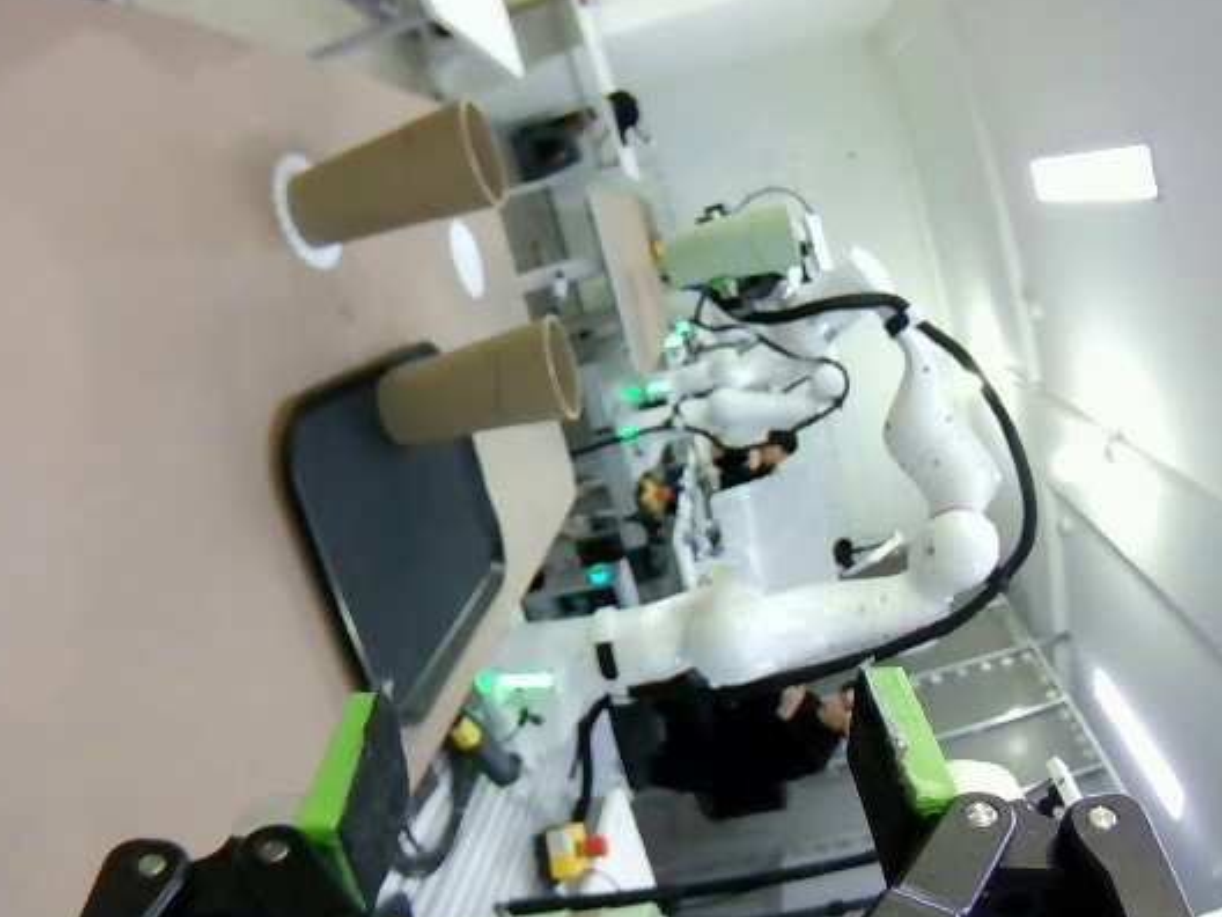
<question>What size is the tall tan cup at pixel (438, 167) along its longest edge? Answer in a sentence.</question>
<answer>Judging from the image, the tall tan cup at pixel (438, 167) is about 17.6 centimetres long.</answer>
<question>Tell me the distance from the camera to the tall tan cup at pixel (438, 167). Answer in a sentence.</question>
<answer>From the viewpoint of this photo, the tall tan cup at pixel (438, 167) is 59.0 centimetres away.</answer>
